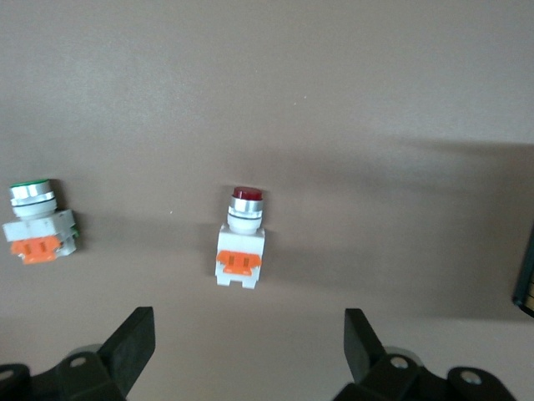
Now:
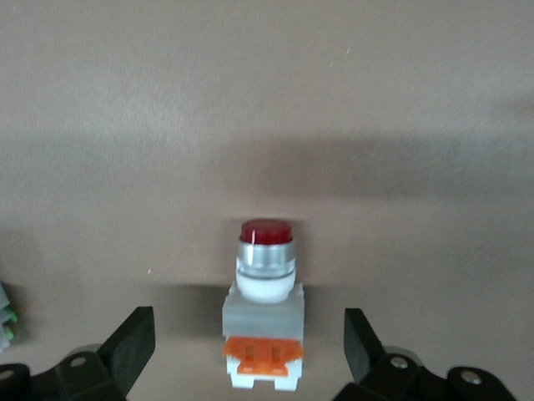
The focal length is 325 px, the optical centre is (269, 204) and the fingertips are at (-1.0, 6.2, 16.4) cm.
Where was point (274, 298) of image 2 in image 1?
[248, 230]
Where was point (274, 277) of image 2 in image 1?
[249, 218]
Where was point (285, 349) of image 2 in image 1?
[251, 260]
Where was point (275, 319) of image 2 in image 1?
[248, 242]
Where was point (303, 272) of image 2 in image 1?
[265, 222]
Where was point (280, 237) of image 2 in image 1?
[256, 197]
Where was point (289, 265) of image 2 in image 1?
[259, 213]
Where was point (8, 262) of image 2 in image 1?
[78, 197]
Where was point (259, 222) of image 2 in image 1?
[243, 188]
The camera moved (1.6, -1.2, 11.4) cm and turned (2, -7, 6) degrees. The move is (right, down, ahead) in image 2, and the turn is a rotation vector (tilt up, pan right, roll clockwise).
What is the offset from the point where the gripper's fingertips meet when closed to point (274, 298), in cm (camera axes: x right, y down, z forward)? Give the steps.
In image 1: (248, 230)
Lens distortion: small
Corrected for the turn = (248, 230) rotated by (-2, 7, -6) degrees = (291, 241)
Disparity in y = 241 - 298 = -57 px
Pixels from centre = 241 - 204 = 37 px
Depth = (focal length × move down - pixels from centre × move ahead) / disparity = (325 × (-1.2) - 37 × 11.4) / (-57) = (-390 - 421.8) / (-57) = -811.8 / (-57) = 14.2 cm
Right of the camera = (x - centre x) × depth / focal length = (274 - 269) × 14.2 / 325 = 0.2 cm
Down from the camera = (y - centre y) × depth / focal length = (298 - 204) × 14.2 / 325 = 4.1 cm
Offset = (right, down, depth) - fingertips = (0.2, 4.1, 14.2) - (-1.0, 6.2, 16.4) = (1.2, -2.1, -2.2) cm
Between the fingers? no
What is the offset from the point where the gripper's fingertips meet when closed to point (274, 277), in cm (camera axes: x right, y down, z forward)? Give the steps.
In image 1: (249, 218)
Lens distortion: small
Corrected for the turn = (249, 218) rotated by (-2, 7, -6) degrees = (291, 229)
Disparity in y = 229 - 277 = -48 px
Pixels from centre = 229 - 204 = 25 px
Depth = (focal length × move down - pixels from centre × move ahead) / disparity = (325 × (-1.2) - 25 × 11.4) / (-48) = (-390 - 285) / (-48) = -675 / (-48) = 14.1 cm
Right of the camera = (x - centre x) × depth / focal length = (274 - 269) × 14.1 / 325 = 0.2 cm
Down from the camera = (y - centre y) × depth / focal length = (277 - 204) × 14.1 / 325 = 3.2 cm
Offset = (right, down, depth) - fingertips = (0.2, 3.2, 14.1) - (-1.0, 6.2, 16.4) = (1.2, -3.0, -2.3) cm
Between the fingers? no
